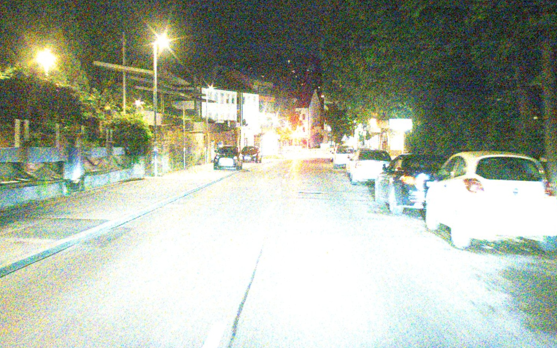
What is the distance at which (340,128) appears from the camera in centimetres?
7608

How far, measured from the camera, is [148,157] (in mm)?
28767

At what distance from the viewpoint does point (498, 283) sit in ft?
24.8

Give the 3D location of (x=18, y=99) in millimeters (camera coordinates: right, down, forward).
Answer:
(-10995, -2999, 27780)

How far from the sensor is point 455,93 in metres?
25.5

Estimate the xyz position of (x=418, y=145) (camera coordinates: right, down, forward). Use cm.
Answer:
(813, -155, 3678)

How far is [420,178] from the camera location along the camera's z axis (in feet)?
46.8

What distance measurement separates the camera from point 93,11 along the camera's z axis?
255ft

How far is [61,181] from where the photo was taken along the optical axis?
1854cm

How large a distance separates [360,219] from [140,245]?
5.30m

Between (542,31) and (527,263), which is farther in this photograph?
(542,31)

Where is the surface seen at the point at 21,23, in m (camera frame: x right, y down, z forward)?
(-10.76, -6.05, 27.38)

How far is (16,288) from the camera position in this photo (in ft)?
25.0

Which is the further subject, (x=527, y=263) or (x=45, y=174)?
(x=45, y=174)

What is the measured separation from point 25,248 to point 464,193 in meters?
6.75

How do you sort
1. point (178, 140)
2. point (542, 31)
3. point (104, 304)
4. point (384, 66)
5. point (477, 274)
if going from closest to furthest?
point (104, 304) → point (477, 274) → point (542, 31) → point (384, 66) → point (178, 140)

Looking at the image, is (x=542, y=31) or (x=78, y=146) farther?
(x=78, y=146)

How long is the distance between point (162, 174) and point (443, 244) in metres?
22.0

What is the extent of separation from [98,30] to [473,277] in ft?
242

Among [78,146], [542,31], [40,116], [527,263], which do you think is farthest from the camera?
[40,116]

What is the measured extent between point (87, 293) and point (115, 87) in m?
74.4

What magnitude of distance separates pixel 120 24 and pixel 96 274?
244 ft

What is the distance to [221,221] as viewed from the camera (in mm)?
13777
